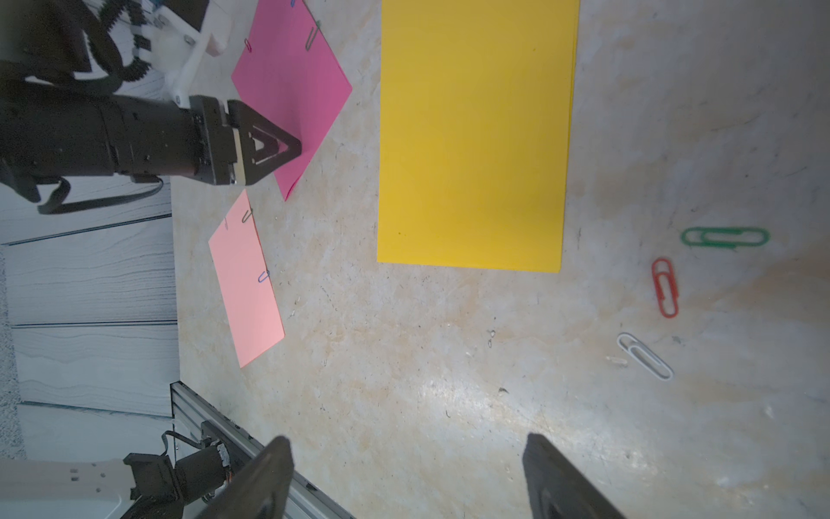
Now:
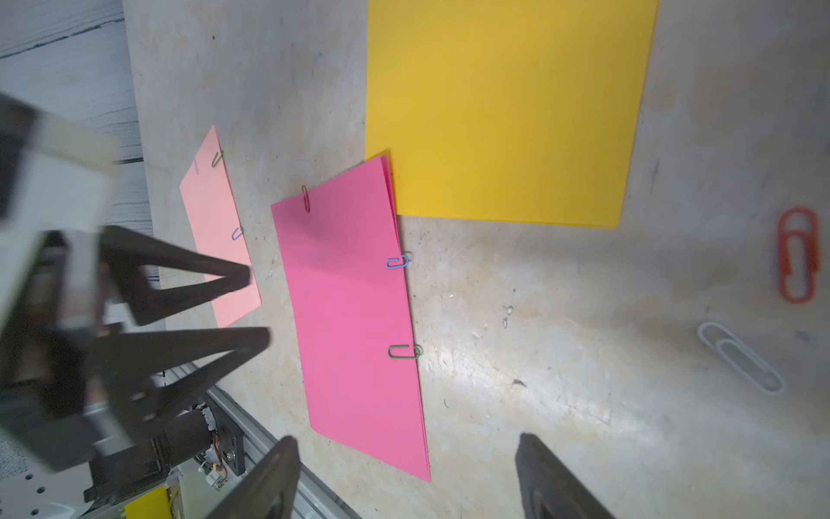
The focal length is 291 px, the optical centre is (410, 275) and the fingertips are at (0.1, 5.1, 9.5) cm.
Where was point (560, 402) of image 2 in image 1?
[534, 402]
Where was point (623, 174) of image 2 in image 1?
[559, 236]
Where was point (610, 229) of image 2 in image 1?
[555, 273]
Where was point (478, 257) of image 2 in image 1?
[467, 294]
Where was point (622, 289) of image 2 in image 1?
[568, 313]
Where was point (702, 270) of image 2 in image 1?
[614, 299]
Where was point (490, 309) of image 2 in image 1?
[478, 334]
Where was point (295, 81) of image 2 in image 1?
[321, 162]
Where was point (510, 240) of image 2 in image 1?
[489, 281]
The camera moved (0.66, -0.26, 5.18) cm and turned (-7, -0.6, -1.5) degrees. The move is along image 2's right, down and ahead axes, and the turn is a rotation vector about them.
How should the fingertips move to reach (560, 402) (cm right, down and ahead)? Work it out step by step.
In image 1: (534, 402)
Lens distortion: small
Corrected for the turn = (534, 402) rotated by (7, 0.6, 1.5) degrees = (529, 365)
Shift in y = 365 - 402 = -37 px
Pixels from centre = 365 - 275 = 90 px
Depth = (focal length × move down - pixels from centre × move ahead) / shift = (291 × (-0.26) - 90 × 5.18) / (-37) = (-75.66 - 466.2) / (-37) = -541.86 / (-37) = 14.6 cm
Right of the camera ≈ 7.6 cm
Down from the camera ≈ 5.9 cm
From the fingertips = (right, down, depth) - fingertips = (7.6, 5.9, 14.6) - (0.1, 5.1, 9.5) = (7.5, 0.8, 5.1) cm
Between the fingers? no
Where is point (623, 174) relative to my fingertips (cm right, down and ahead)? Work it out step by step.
In image 1: (559, 236)
Lens distortion: small
Corrected for the turn = (559, 236) rotated by (7, 0.6, 1.5) degrees = (568, 203)
Shift in x = 568 - 623 = -55 px
Pixels from centre = 568 - 410 = 158 px
Depth = (focal length × move right - pixels from centre × move ahead) / shift = (291 × 0.66 - 158 × 5.18) / (-55) = (192.06 - 818.44) / (-55) = -626.38 / (-55) = 11.4 cm
Right of the camera ≈ 8.4 cm
Down from the camera ≈ -3.7 cm
From the fingertips = (right, down, depth) - fingertips = (8.4, -3.7, 11.4) - (0.1, 5.1, 9.5) = (8.3, -8.8, 1.9) cm
Between the fingers? no
